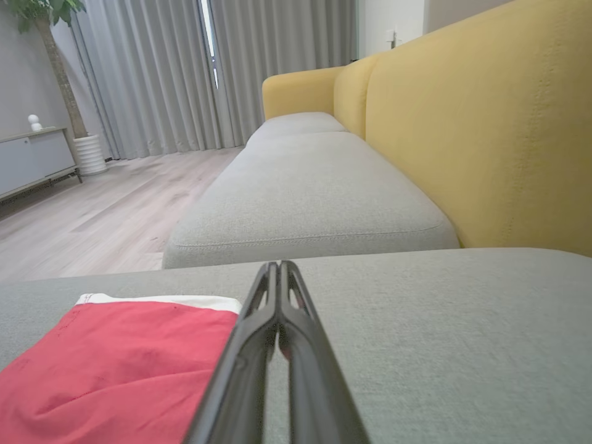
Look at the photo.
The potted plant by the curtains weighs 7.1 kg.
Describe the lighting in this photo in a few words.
Soft, even indoor light
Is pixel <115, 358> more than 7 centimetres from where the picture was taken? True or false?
true
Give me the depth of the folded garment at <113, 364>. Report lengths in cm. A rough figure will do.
18 centimetres
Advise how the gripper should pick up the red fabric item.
Pinch a raised fold or edge gently and lift slowly so the fabric doesn't slip or snag.
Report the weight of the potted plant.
The potted plant weighs 7.1 kg.
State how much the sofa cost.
The photo doesn't show the sofa's price, so I can't tell.
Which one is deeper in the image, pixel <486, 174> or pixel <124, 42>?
pixel <124, 42>
